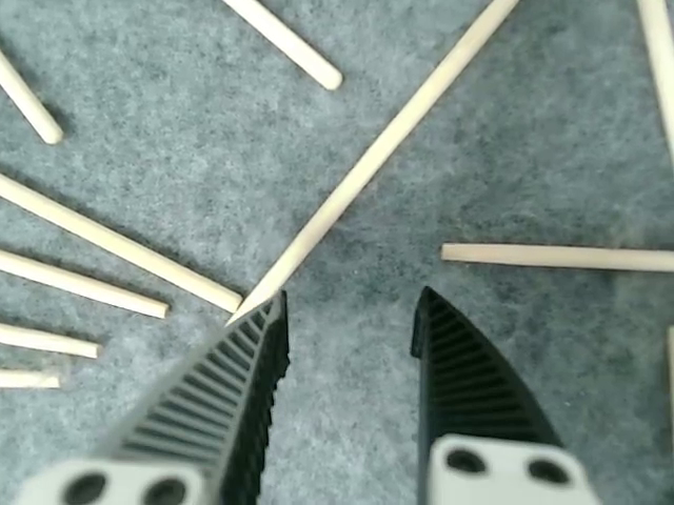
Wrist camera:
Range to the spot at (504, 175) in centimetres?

~13.4 cm

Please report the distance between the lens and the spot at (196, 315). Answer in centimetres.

~14.5 cm

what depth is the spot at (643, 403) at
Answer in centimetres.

~14.0 cm

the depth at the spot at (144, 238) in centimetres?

~14.4 cm

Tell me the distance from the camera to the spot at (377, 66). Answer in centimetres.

~13.3 cm

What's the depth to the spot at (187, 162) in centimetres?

~14.0 cm

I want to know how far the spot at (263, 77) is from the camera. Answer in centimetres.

~13.5 cm

